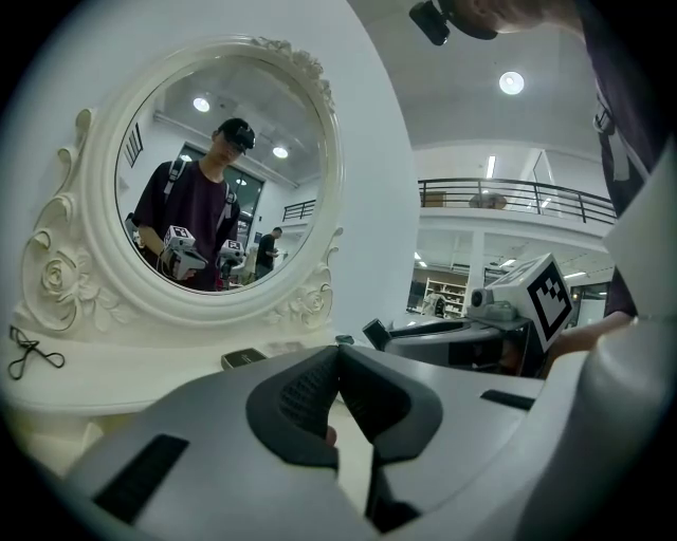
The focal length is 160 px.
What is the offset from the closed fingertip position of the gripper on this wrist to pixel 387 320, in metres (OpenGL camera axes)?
(0.361, -0.329, -1.001)

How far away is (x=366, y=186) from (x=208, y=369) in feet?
2.296

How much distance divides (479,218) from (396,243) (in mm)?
3034

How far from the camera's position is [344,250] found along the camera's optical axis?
52.1 centimetres

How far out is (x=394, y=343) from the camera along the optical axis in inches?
5.23

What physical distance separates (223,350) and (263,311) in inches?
4.31

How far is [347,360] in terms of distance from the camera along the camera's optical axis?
0.093 m

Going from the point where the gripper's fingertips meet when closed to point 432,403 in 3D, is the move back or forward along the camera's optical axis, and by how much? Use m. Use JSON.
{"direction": "back", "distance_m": 0.069}

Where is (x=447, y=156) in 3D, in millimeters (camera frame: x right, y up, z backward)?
(3032, 3052, -3352)

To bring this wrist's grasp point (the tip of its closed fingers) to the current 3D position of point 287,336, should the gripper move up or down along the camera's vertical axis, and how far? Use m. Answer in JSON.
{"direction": "down", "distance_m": 0.116}

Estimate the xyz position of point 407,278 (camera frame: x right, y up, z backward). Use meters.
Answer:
(0.677, -0.097, -1.461)

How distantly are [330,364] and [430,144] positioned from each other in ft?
18.338

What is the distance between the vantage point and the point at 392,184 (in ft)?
2.771

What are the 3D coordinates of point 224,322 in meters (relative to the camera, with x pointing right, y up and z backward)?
(-0.202, -0.099, -0.248)

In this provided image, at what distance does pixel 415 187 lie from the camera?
4.581 ft

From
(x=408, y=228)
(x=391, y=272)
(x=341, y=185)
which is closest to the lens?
(x=341, y=185)

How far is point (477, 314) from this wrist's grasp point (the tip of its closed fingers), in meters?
0.152

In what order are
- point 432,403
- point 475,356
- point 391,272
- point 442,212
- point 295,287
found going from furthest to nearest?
point 442,212 > point 391,272 > point 295,287 > point 475,356 > point 432,403

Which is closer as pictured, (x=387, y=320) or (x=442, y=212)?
(x=387, y=320)

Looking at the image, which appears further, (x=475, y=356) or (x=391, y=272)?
(x=391, y=272)

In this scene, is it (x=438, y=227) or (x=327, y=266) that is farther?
(x=438, y=227)

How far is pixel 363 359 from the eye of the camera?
0.084 metres

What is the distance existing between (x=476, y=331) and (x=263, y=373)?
0.159m

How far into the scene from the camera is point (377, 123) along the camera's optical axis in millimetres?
615

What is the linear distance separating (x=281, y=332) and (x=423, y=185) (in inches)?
170.58

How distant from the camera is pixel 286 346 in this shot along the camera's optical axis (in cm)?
32.0

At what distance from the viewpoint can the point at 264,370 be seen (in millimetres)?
65
